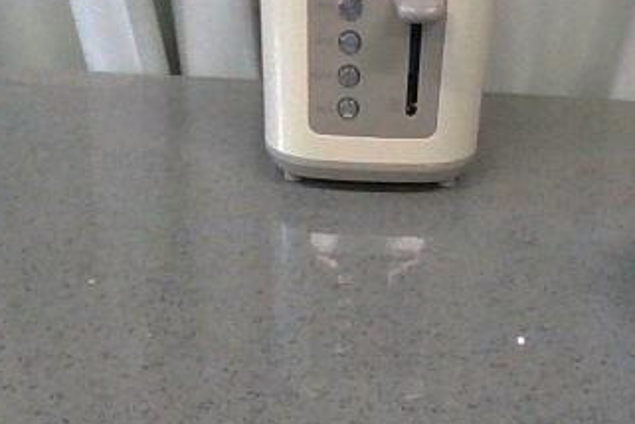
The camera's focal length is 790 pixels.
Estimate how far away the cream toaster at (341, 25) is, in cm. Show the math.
Actual size ≈ 14.3 cm
Endpoints: (261, 22), (488, 32)
Apparent size = √((488 − 261)² + (32 − 22)²) = 227 px
Distance = focal length × actual size ÷ apparent size = 790 × 14.3 ÷ 227 = 49.8 cm
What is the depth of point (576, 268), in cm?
47.4
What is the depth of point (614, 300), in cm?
44.5
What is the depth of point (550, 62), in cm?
76.3
